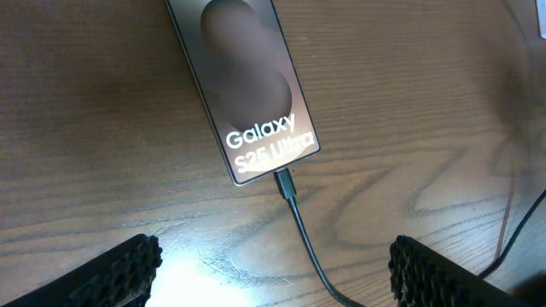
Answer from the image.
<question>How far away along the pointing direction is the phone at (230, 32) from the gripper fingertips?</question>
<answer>About 0.150 m</answer>
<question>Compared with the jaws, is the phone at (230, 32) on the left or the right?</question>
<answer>Left</answer>
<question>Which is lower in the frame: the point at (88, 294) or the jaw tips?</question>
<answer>The point at (88, 294)</answer>
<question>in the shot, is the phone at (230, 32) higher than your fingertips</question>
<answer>Yes</answer>
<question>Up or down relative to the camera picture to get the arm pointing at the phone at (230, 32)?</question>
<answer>Up</answer>
